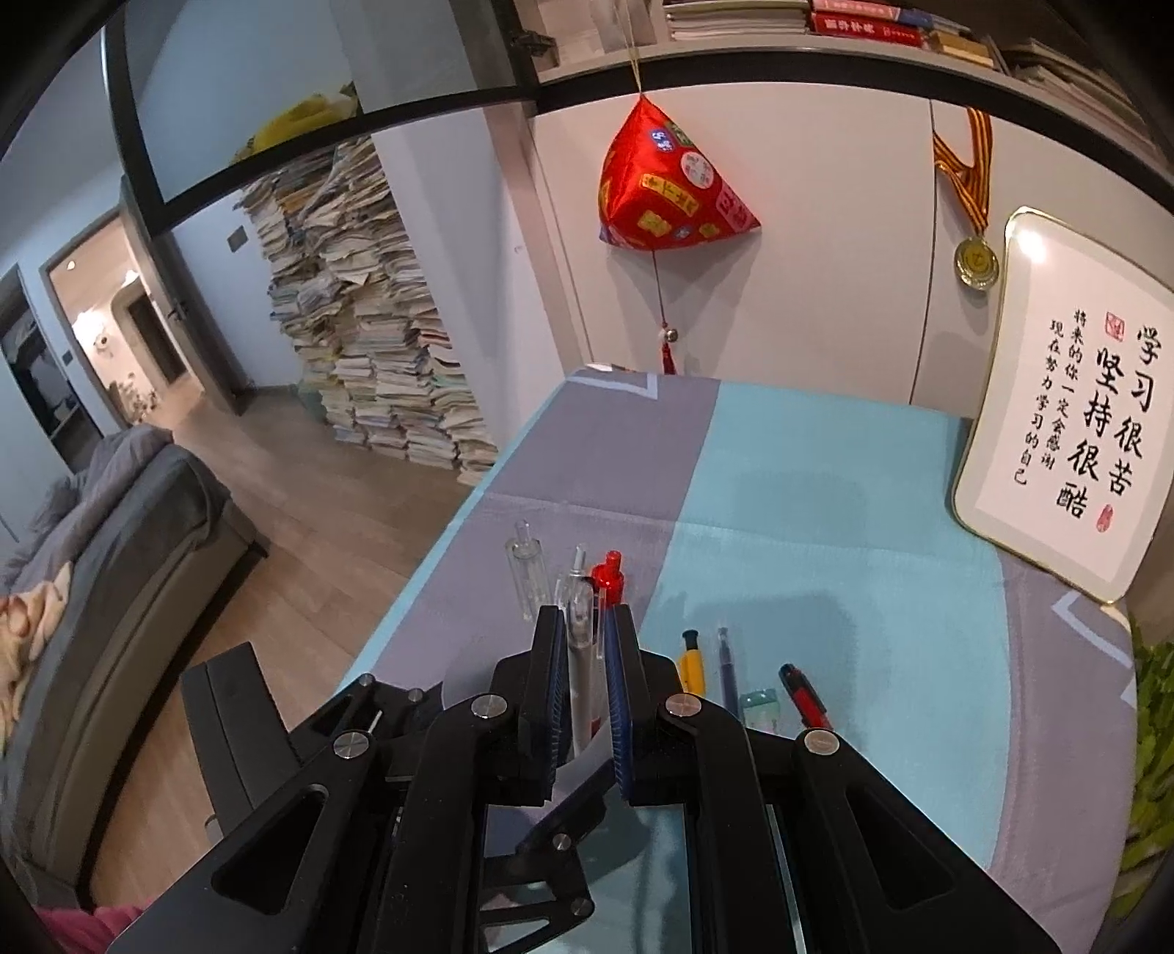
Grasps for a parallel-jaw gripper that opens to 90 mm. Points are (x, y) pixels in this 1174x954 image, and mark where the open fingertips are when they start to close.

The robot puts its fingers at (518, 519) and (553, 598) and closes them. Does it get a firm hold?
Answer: Yes

